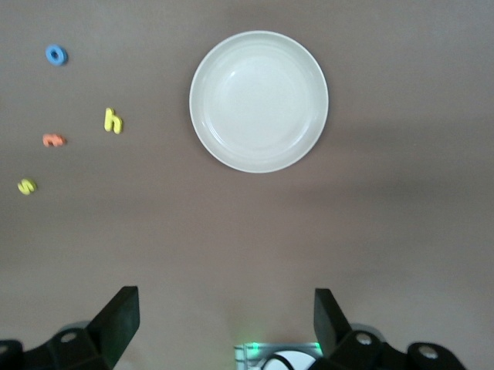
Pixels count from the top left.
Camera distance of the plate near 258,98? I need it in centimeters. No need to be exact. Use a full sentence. The plate near 258,98 appears at a camera distance of 44 cm.
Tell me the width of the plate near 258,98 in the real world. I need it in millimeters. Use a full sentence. The breadth of the plate near 258,98 is about 198 mm.
